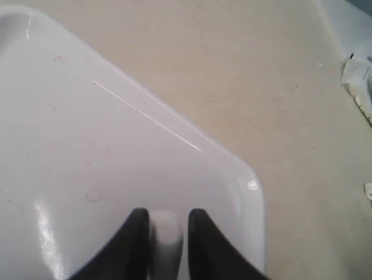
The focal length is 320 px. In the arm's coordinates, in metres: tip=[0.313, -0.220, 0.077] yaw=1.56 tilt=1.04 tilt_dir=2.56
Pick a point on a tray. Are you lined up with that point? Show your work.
Tray: at (55, 132)
Going straight down, the gripper lands at: (67, 254)
Offset right in the picture ≈ -0.015 m
Offset up in the picture ≈ 0.069 m
Picture right, in the arm's axes = (cos(yaw), sin(yaw)) = (cos(1.56), sin(1.56)) = (0.011, 1.000)
Picture up, in the arm's axes = (-sin(yaw), cos(yaw)) = (-1.000, 0.011)
Move = offset right * picture right + offset up * picture up = -0.015 * (0.011, 1.000) + 0.069 * (-1.000, 0.011) = (-0.069, -0.014) m
Target = tip + move = (0.313, -0.220) + (-0.069, -0.014) = (0.244, -0.234) m
Length of the move = sqrt((-0.069)^2 + (-0.014)^2) = 0.070 m
Lined up (within 0.02 m)? 0.070 >= 0.02, so no
